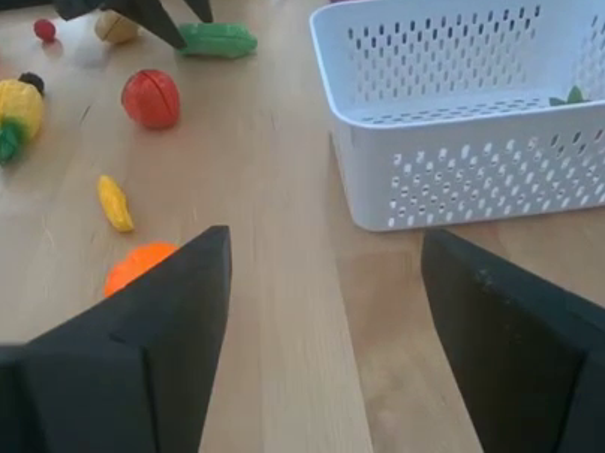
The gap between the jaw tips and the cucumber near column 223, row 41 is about 394 millimeters.
